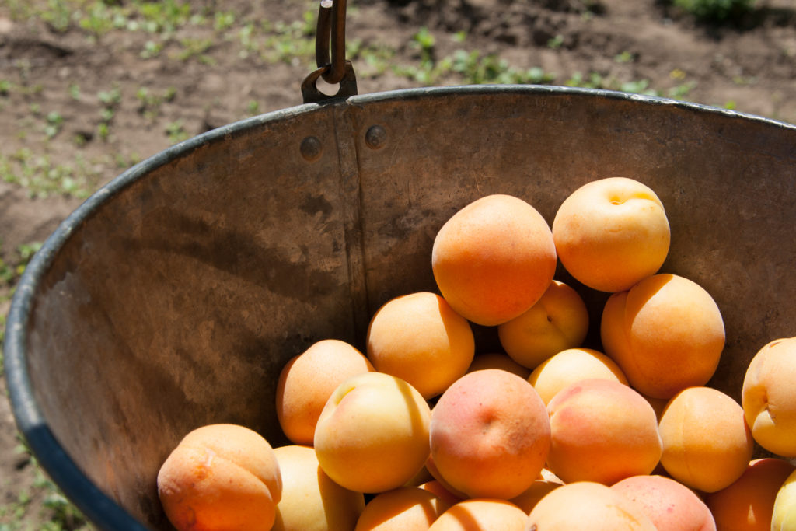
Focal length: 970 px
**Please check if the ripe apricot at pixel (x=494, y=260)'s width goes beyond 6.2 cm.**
no

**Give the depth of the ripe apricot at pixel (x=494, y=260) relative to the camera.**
Seen from the camera, the ripe apricot at pixel (x=494, y=260) lies at a depth of 35.6 cm.

